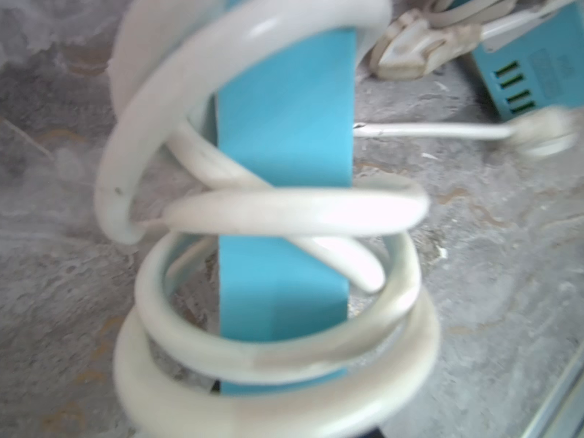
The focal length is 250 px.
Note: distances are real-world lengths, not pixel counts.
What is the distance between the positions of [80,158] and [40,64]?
4.5 cm

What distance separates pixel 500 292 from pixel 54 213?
284 millimetres

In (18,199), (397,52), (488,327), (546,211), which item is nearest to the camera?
(18,199)

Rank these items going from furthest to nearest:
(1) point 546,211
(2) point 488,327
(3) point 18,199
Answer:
1. (1) point 546,211
2. (2) point 488,327
3. (3) point 18,199

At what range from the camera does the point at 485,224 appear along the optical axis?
0.193 metres

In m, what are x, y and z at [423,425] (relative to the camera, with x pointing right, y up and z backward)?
(0.085, -0.125, -0.160)

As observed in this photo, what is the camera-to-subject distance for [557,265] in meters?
0.216

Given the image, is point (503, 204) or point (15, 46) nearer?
point (15, 46)

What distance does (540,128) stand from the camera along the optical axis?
0.169 meters

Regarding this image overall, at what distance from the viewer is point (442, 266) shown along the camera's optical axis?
17.6cm

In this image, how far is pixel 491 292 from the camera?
18.9cm

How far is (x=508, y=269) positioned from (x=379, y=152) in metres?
0.138

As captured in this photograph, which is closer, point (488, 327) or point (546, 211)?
point (488, 327)

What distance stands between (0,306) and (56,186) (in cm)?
5.2

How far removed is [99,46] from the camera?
0.120m

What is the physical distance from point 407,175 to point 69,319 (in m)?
0.204

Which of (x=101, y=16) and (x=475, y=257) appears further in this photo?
(x=475, y=257)

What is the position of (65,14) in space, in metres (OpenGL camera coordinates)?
(-0.111, 0.093, -0.117)

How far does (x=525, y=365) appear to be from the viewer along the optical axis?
0.635 ft

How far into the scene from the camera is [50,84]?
112mm

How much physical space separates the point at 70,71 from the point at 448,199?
0.236m

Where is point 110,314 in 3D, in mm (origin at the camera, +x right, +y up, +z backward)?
(-85, -42, -110)

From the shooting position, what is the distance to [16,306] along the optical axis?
0.326 feet
